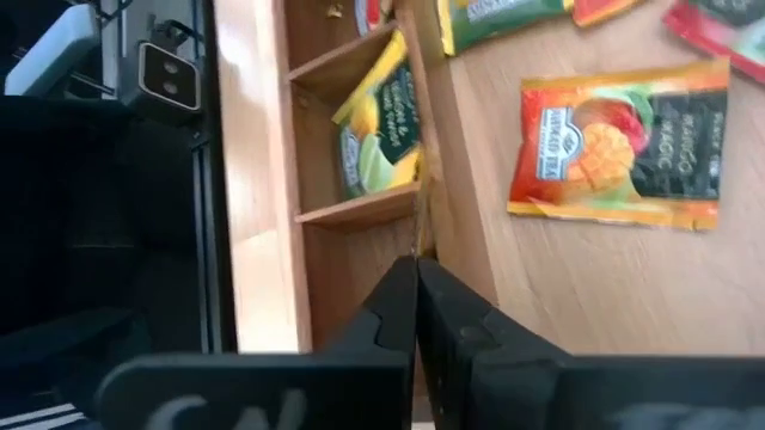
**Question:** Is a rightward move in the image the correct choice for getting from the orange sachet at (622, 137) to the yellow-green sachet at (383, 133)?
Options: yes | no
**Answer:** no

**Question:** If the orange sachet at (622, 137) is pushed straight away from the yellow-green sachet at (383, 133), which way does the orange sachet at (622, 137) slide in the image, left or right?
Options: left | right
**Answer:** right

